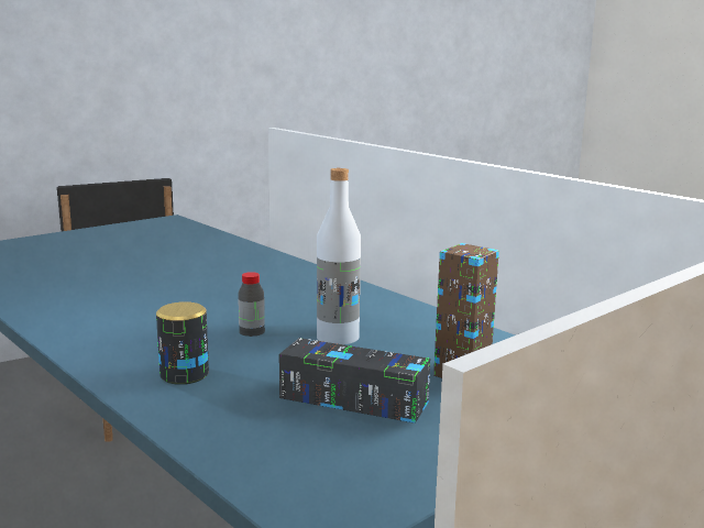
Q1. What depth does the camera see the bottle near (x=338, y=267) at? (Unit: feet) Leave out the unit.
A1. 4.2

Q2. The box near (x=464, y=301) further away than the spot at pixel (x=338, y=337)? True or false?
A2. false

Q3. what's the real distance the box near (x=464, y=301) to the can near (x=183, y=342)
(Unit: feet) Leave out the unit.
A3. 1.4

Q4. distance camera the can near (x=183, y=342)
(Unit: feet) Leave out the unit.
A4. 3.8

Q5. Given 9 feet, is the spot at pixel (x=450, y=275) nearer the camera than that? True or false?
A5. true

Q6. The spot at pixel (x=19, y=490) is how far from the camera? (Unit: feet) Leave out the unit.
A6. 8.0

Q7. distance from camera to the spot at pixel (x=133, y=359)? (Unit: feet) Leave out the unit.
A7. 4.1

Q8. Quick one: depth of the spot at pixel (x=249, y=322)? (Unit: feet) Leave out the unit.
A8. 4.4

